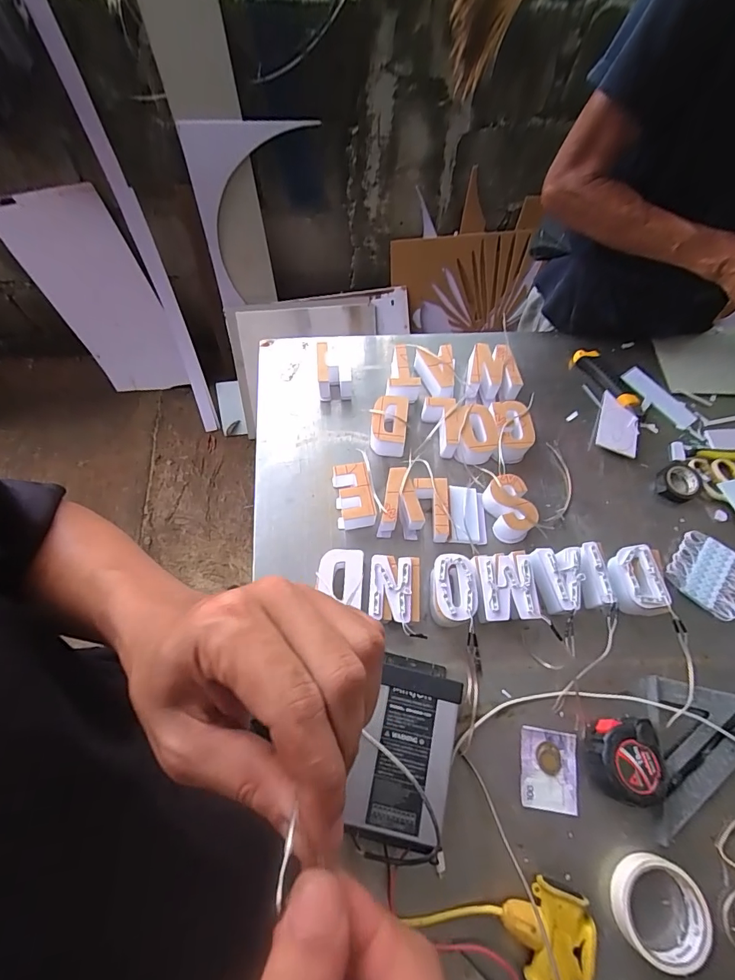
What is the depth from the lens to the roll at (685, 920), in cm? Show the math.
Edge pixels: (618, 862), (705, 965)
Actual span across the line of sight: about 14.2 cm
Span in the image = sqrt((705 - 618)^2 + (965 - 862)^2) = 135 px
Focal length: about 440 px
Distance = focal length * actual span / span in the image = 440 * 14.2 / 135 = 46.3 cm
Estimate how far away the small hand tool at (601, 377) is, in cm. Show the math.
Edge pixels: (572, 354), (641, 406)
Actual span across the line of sight: about 15.1 cm
Span in the image = sqrt((641 - 572)^2 + (406 - 354)^2) = 86 px
Distance = focal length * actual span / span in the image = 440 * 15.1 / 86 = 77.3 cm
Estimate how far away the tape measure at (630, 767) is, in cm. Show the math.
Edge pixels: (629, 717), (629, 805)
Actual span across the line of sight: about 10.2 cm
Span in the image = 805 - 717 = 88 px
Distance = focal length * actual span / span in the image = 440 * 10.2 / 88 = 51.0 cm
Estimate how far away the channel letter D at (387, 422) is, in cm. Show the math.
Edge pixels: (390, 395), (386, 457)
Actual span across the line of sight: about 9.6 cm
Span in the image = sqrt((390 - 386)^2 + (457 - 395)^2) = 62 px
Distance = focal length * actual span / span in the image = 440 * 9.6 / 62 = 68.1 cm
